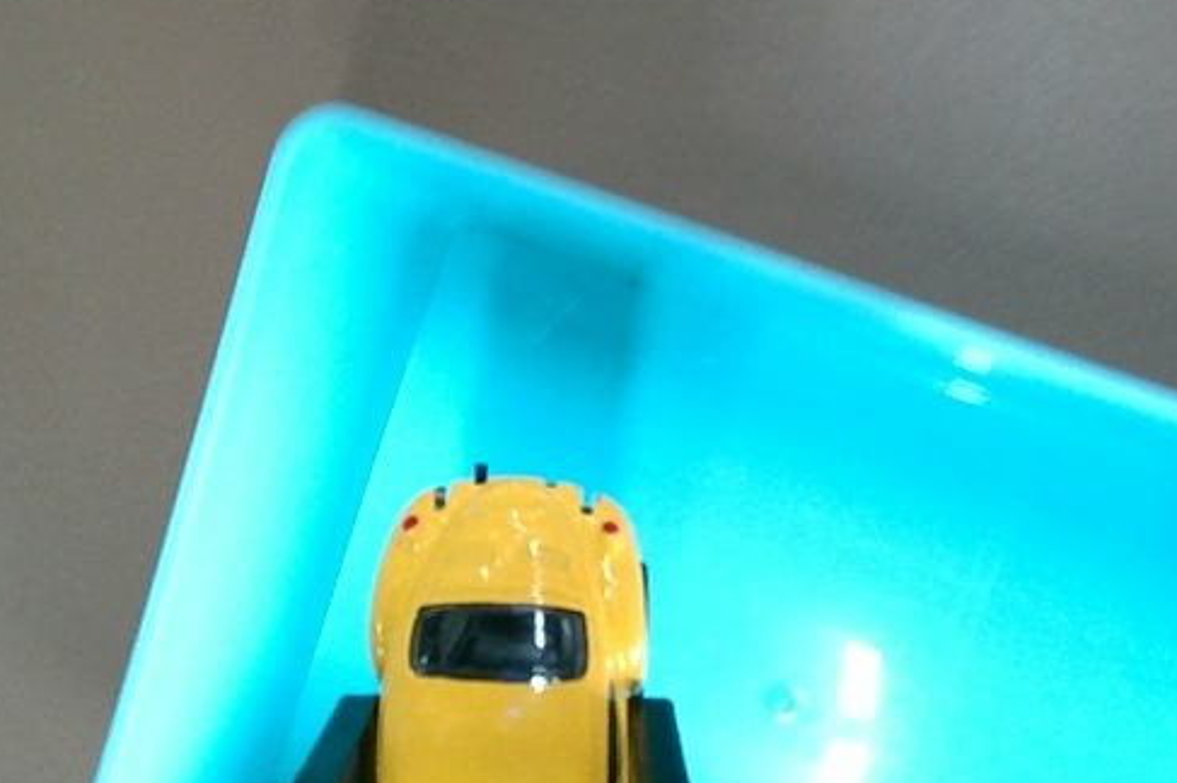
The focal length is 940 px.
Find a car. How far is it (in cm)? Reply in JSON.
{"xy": [508, 762], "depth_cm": 13.8}
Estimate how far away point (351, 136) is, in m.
0.212
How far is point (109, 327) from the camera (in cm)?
32.2
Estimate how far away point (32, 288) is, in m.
0.325
